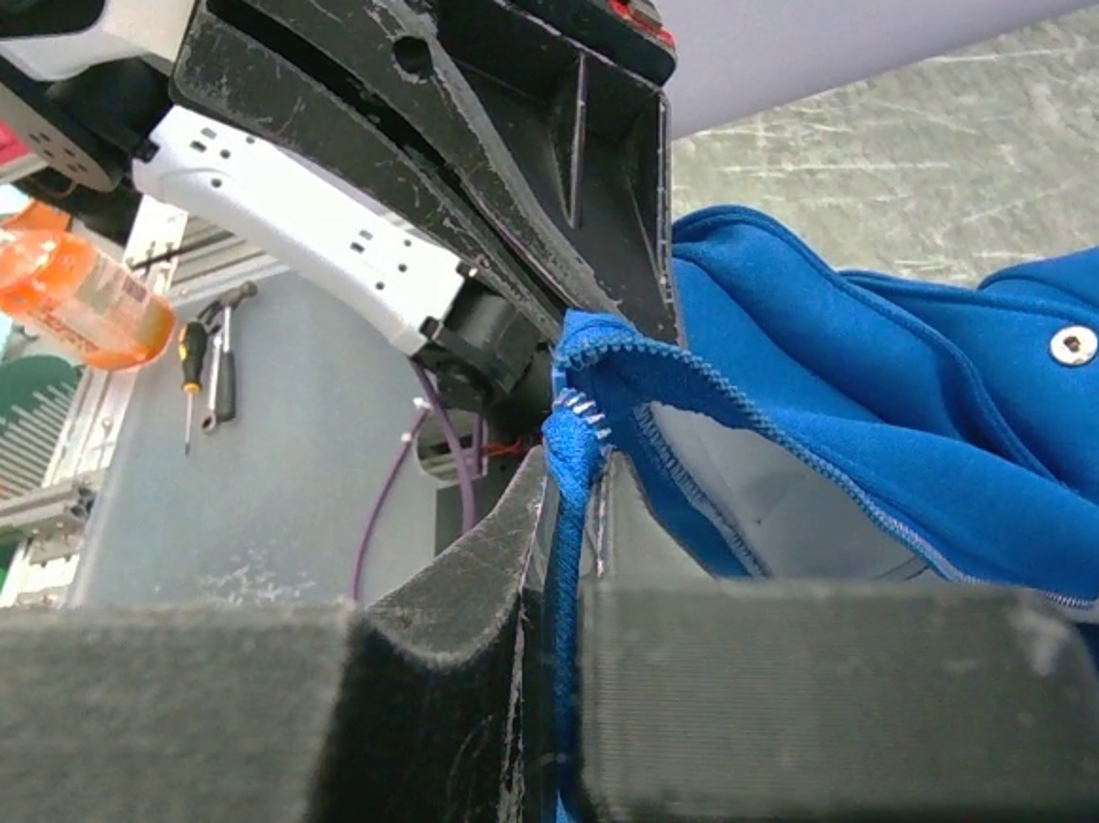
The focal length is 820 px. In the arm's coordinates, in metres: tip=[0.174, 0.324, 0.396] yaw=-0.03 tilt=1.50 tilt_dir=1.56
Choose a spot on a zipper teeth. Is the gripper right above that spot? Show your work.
Zipper teeth: at (579, 360)
Going straight down, the gripper lands at: (588, 468)
Error right in the picture ≈ 0.005 m
Error up in the picture ≈ 0.012 m
Picture right, in the arm's axes = (cos(yaw), sin(yaw)) = (cos(-0.03), sin(-0.03)) = (1.000, -0.030)
Picture up, in the arm's axes = (-sin(yaw), cos(yaw)) = (0.030, 1.000)
Move = error right * picture right + error up * picture up = 0.005 * (1.000, -0.030) + 0.012 * (0.030, 1.000) = (0.005, 0.012) m
New position = tip + move = (0.174, 0.324) + (0.005, 0.012) = (0.179, 0.336) m
Length of the move = sqrt(0.005^2 + 0.012^2) = 0.013 m
Lined up (within 0.02 m)? 0.013 < 0.02, so yes
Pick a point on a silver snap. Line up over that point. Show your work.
Silver snap: at (1075, 345)
Going straight down, the gripper lands at: (588, 468)
Error right in the picture ≈ 0.117 m
Error up in the picture ≈ 0.086 m
Picture right, in the arm's axes = (cos(yaw), sin(yaw)) = (cos(-0.03), sin(-0.03)) = (1.000, -0.030)
Picture up, in the arm's axes = (-sin(yaw), cos(yaw)) = (0.030, 1.000)
Move = error right * picture right + error up * picture up = 0.117 * (1.000, -0.030) + 0.086 * (0.030, 1.000) = (0.120, 0.082) m
New position = tip + move = (0.174, 0.324) + (0.120, 0.082) = (0.294, 0.406) m
Length of the move = sqrt(0.120^2 + 0.082^2) = 0.145 m
Lined up before the move (within 0.02 m)? 0.145 >= 0.02, so no
